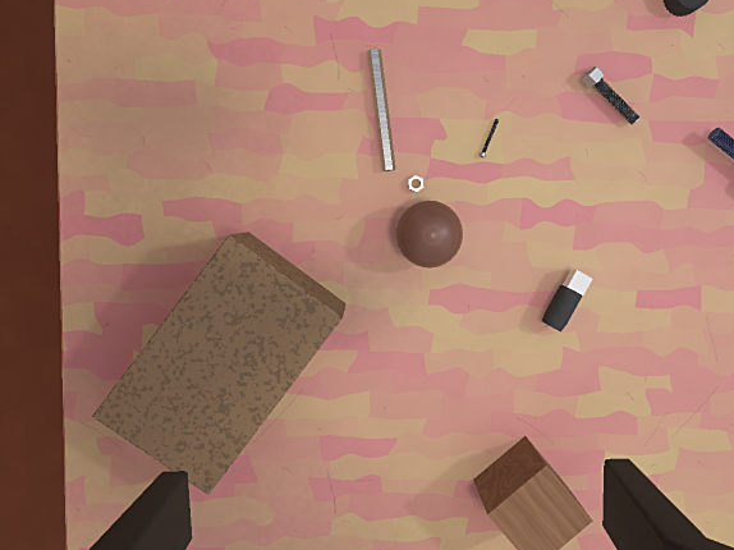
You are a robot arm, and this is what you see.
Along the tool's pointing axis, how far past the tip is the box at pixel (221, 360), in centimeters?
20.5cm
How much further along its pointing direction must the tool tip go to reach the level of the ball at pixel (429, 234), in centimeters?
22.8cm
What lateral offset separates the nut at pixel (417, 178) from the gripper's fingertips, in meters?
right: 0.014m
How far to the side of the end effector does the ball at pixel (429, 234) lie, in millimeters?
right: 19mm
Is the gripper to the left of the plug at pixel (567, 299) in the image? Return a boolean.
true
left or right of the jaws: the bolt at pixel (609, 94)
right
